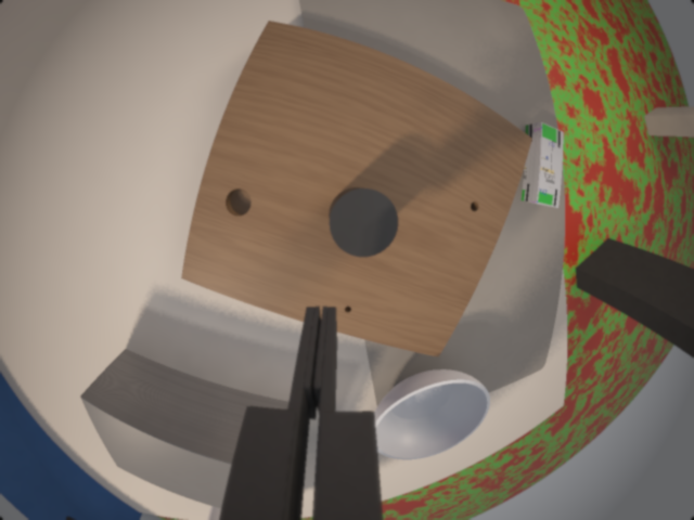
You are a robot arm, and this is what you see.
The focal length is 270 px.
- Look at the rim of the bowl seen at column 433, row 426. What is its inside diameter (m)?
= 0.110
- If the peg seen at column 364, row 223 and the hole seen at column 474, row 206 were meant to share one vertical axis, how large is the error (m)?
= 0.085
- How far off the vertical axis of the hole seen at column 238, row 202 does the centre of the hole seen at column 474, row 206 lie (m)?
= 0.160
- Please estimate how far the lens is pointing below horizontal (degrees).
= 73
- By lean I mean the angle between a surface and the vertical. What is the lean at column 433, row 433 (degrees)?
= 32
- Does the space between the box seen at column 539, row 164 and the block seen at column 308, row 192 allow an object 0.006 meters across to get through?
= Yes
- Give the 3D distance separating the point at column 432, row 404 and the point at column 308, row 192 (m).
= 0.241
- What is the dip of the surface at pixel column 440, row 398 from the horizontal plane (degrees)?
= 1
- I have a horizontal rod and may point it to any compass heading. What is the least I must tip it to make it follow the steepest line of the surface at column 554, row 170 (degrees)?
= 0
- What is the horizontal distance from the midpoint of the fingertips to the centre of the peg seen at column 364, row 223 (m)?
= 0.043
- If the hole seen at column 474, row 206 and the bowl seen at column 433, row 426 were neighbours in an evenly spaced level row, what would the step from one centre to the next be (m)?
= 0.191
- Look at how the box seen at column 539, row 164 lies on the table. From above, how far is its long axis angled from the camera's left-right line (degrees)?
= 86
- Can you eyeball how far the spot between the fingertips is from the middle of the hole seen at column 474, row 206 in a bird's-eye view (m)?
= 0.115
